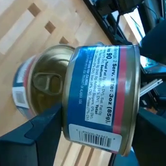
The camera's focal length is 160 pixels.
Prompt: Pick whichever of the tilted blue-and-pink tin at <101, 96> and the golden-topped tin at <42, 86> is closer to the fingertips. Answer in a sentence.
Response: Of the two candidates, the tilted blue-and-pink tin at <101, 96> and the golden-topped tin at <42, 86>, the one nearest the TCP is the tilted blue-and-pink tin.

